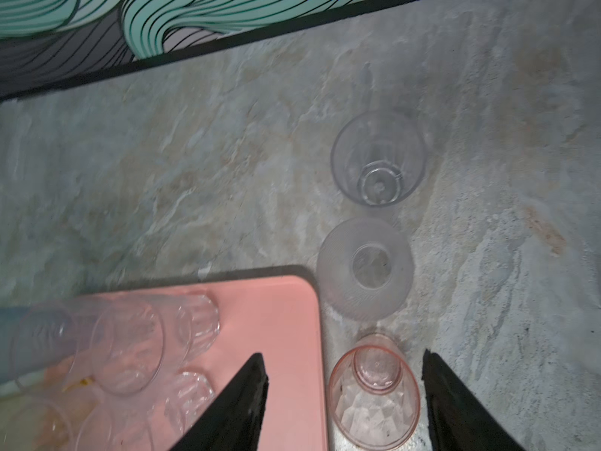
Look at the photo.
fingertips → the frosted tumbler seen at <363, 269>	8.2 in.
fingertips to the pink tumbler seen at <373, 394>	5.9 in.
